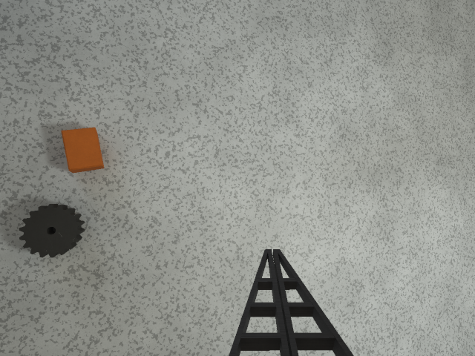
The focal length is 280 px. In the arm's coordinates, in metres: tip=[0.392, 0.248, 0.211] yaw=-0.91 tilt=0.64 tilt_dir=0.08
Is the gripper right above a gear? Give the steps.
Gear: pixel (44, 233)
Going straight down, the gripper lands at: (205, 230)
Error right in the picture ≈ -0.134 m
Error up in the picture ≈ 0.005 m
Picture right, in the arm's axes = (cos(yaw), sin(yaw)) = (cos(-0.91), sin(-0.91)) = (0.614, -0.790)
Picture up, in the arm's axes = (-sin(yaw), cos(yaw)) = (0.790, 0.614)
Move = error right × picture right + error up × picture up = -0.134 × (0.614, -0.790) + 0.005 × (0.790, 0.614) = (-0.078, 0.109) m
Target = tip + move = (0.392, 0.248) + (-0.078, 0.109) = (0.314, 0.357) m
Distance to move = √((-0.078)² + 0.109²) = 0.134 m
Lined up (within 0.02 m)? 0.134 ≥ 0.02, so no
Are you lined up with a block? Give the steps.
Block: pixel (82, 150)
Going straight down, the gripper lands at: (205, 230)
Error right in the picture ≈ -0.110 m
Error up in the picture ≈ 0.073 m
Picture right, in the arm's axes = (cos(yaw), sin(yaw)) = (cos(-0.91), sin(-0.91)) = (0.614, -0.790)
Picture up, in the arm's axes = (-sin(yaw), cos(yaw)) = (0.790, 0.614)
Move = error right × picture right + error up × picture up = -0.110 × (0.614, -0.790) + 0.073 × (0.790, 0.614) = (-0.010, 0.132) m
Target = tip + move = (0.392, 0.248) + (-0.010, 0.132) = (0.382, 0.380) m
Distance to move = √((-0.010)² + 0.132²) = 0.132 m
Lined up (within 0.02 m)? 0.132 ≥ 0.02, so no
